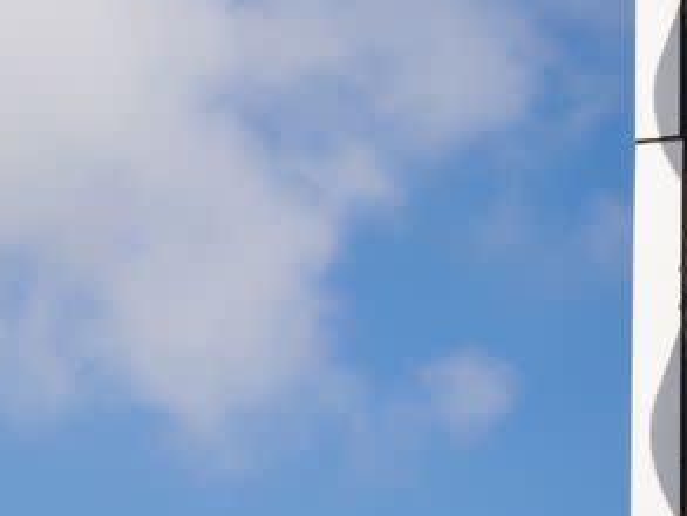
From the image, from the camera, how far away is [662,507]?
378 centimetres

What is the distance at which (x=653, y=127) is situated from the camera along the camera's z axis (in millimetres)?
3946

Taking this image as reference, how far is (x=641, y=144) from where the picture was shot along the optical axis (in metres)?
3.95

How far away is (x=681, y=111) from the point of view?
3.88 meters

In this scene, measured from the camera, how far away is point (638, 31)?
3.96m

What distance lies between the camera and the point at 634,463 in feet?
12.5

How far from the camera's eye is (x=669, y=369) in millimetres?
3800
